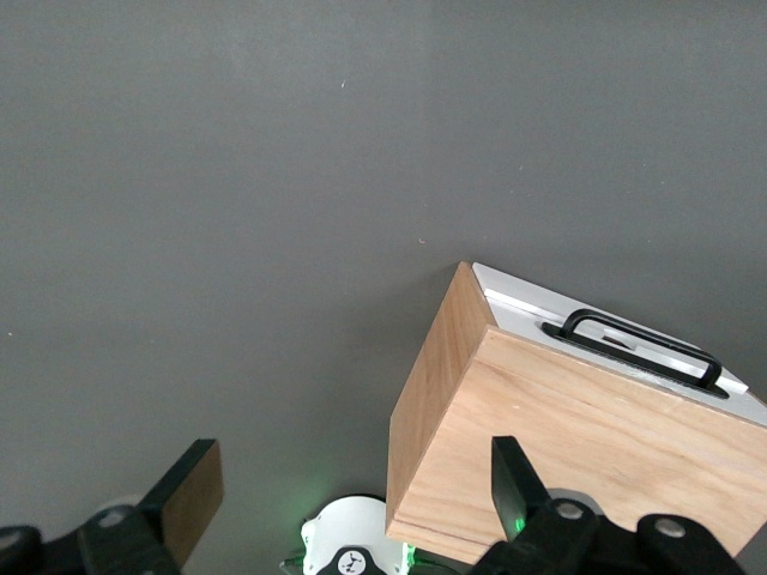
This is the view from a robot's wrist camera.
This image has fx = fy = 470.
Q: fingertips to the black handle near (566,332), forward component along the approach axis only?
[A] 22.6in
[B] 11.2in
A: B
Q: Where does the black handle near (566,332) sit laterally compared with the fingertips?
[A] left: 7.2in
[B] right: 7.2in
A: B
